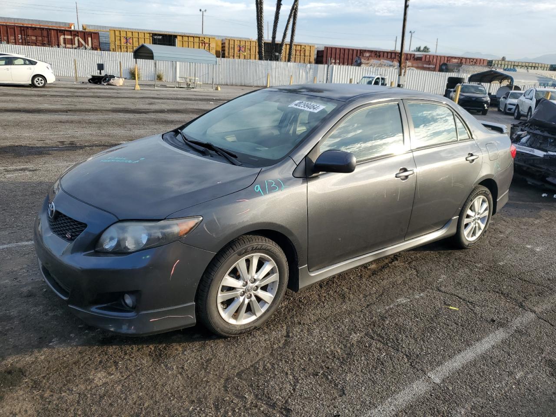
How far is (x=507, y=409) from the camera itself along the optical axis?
2637 mm

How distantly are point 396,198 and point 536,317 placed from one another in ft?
4.70

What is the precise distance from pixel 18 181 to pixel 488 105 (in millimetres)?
24697

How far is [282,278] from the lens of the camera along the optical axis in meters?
3.24

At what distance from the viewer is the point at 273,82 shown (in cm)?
3928

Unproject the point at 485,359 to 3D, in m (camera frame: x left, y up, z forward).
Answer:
(-1.38, -1.01, 3.08)

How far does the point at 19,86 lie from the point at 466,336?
23687 millimetres

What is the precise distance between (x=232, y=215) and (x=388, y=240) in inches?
65.5

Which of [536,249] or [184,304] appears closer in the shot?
[184,304]

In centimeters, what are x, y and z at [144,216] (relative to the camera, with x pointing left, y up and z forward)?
(78, -5, 270)

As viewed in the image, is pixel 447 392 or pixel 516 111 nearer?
pixel 447 392

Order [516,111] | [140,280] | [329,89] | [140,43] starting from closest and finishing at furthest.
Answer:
1. [140,280]
2. [329,89]
3. [516,111]
4. [140,43]

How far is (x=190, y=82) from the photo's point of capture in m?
32.2

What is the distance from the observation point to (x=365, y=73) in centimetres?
4091

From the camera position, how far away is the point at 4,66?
2011cm

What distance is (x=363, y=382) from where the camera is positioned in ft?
9.09

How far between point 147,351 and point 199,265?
27.0 inches

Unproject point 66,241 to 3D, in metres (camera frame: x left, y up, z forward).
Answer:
(1.30, -0.20, 2.84)

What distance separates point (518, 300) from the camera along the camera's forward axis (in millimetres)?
3932

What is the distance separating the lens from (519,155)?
25.8ft

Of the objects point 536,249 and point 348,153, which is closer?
point 348,153

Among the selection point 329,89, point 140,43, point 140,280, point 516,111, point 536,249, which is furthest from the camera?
point 140,43

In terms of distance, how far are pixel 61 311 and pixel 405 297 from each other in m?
2.67
